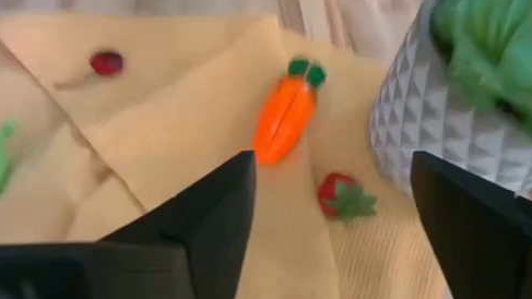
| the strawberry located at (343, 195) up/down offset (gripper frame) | Down by 9 centimetres. |
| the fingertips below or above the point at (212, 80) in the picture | Below. |
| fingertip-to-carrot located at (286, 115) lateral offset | Left by 3 centimetres. |
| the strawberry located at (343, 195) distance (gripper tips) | 14 centimetres. |
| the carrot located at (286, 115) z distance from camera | 26 centimetres. |
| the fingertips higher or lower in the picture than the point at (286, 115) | Lower. |
